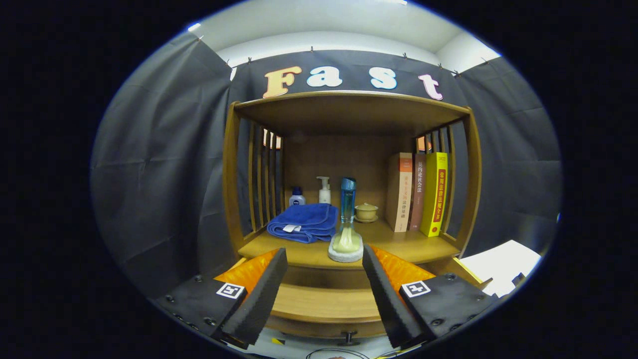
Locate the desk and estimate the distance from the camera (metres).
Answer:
(399,245), 0.392 metres

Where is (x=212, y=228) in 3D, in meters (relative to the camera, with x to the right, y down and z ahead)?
(-0.753, 0.329, 0.883)

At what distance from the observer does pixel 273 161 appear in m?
0.593

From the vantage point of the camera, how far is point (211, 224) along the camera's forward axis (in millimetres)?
877

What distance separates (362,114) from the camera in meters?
0.412

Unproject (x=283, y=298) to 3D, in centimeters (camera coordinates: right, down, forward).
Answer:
(-10.0, 32.1, 30.4)

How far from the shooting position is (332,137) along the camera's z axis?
67.3cm

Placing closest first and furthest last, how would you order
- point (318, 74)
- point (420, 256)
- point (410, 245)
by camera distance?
point (420, 256) < point (410, 245) < point (318, 74)

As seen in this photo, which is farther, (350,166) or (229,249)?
(229,249)

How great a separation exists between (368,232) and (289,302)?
0.355 meters

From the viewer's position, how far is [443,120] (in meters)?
0.351

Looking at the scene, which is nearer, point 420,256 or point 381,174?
point 420,256

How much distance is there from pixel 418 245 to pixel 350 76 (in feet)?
4.294

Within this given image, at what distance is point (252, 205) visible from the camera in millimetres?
444

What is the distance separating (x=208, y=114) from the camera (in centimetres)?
85.2

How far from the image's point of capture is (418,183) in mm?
469

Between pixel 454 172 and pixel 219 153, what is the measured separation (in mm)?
1305

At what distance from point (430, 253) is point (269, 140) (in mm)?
648

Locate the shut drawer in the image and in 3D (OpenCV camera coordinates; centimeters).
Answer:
(326, 302), at (0.7, 32.2, 29.5)
